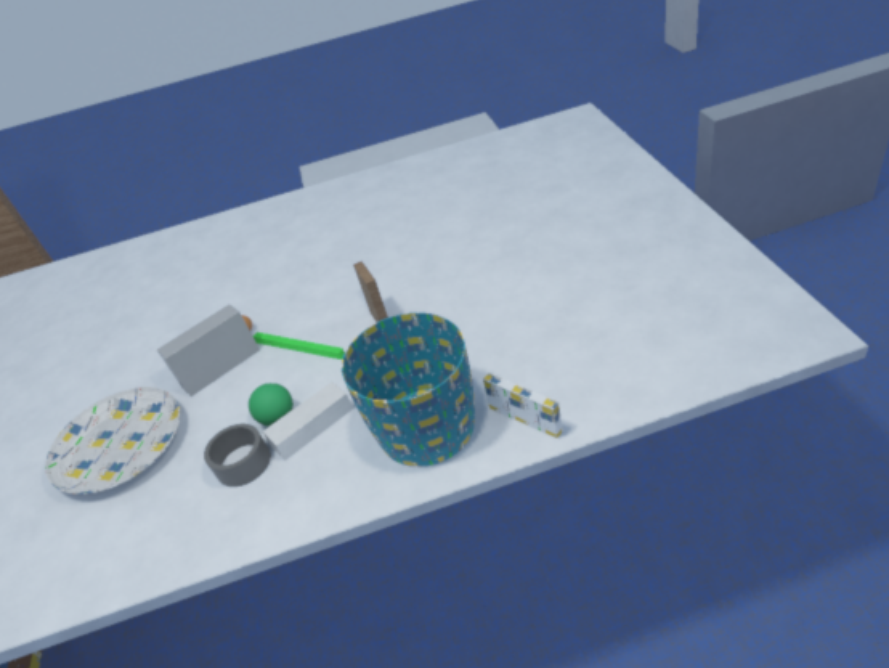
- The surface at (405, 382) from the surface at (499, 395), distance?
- Around 17.7 cm
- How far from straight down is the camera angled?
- Around 49 deg
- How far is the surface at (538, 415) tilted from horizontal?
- Around 90 deg
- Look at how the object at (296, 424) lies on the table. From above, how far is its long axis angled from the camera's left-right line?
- Around 42 deg
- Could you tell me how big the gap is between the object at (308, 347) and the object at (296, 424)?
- Around 9.5 cm
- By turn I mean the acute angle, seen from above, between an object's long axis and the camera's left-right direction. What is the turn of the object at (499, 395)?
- Around 38 deg
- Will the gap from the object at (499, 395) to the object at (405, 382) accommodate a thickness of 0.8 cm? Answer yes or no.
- Yes
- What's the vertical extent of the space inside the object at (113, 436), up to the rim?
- Around 2.2 cm
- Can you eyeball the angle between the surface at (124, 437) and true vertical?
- Around 90 deg
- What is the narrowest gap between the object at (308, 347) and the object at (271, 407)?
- Around 11.9 cm
